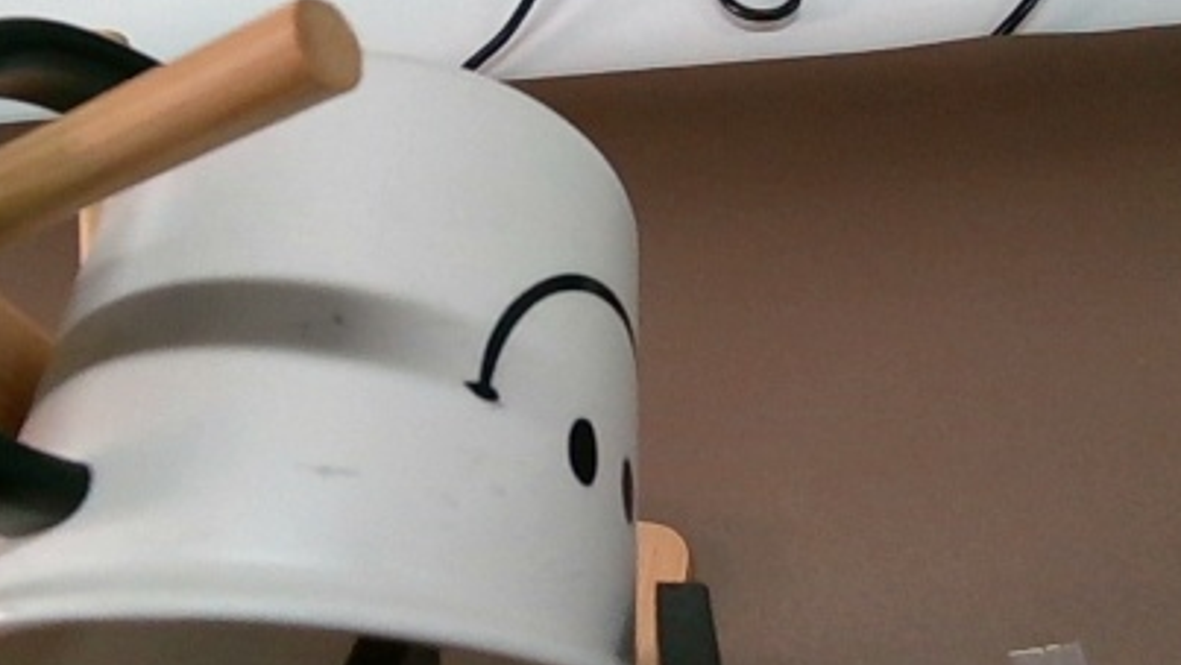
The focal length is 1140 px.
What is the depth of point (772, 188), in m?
0.487
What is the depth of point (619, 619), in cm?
14.9
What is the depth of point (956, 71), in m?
0.506
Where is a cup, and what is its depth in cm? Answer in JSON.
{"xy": [341, 391], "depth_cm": 13.7}
